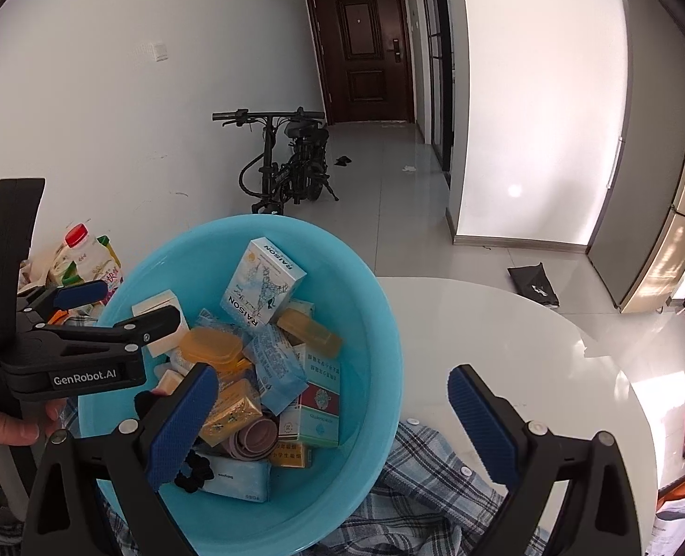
- Please tell me whether the spot at (545, 111) or the plaid shirt at (426, 508) is farther from the camera.
- the spot at (545, 111)
- What's the z-distance of the white round table at (519, 345) from the camera? A rough figure will do.
- 31 centimeters
- Taking depth into account, what's the distance between the plaid shirt at (426, 508) and the spot at (424, 389)? A rough figure will do.
- 13 centimeters
